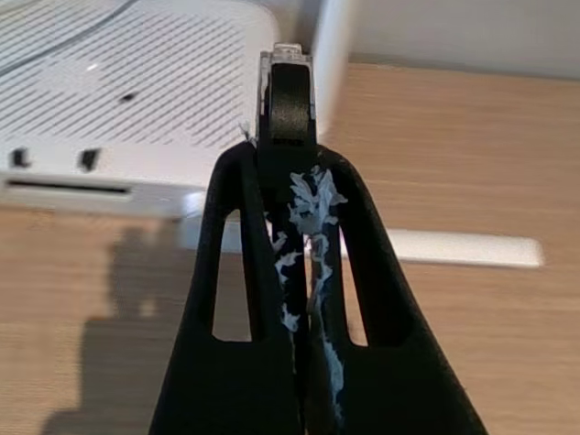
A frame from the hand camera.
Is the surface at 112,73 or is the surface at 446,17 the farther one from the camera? the surface at 446,17
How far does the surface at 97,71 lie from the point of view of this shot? 0.273 meters
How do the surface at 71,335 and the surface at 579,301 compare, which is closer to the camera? the surface at 71,335
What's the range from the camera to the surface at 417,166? 0.321 meters
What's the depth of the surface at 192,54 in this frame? 0.288 meters
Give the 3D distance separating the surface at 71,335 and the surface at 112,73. 0.123 meters
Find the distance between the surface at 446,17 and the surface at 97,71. 0.193 meters
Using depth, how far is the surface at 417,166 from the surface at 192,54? 0.131 meters
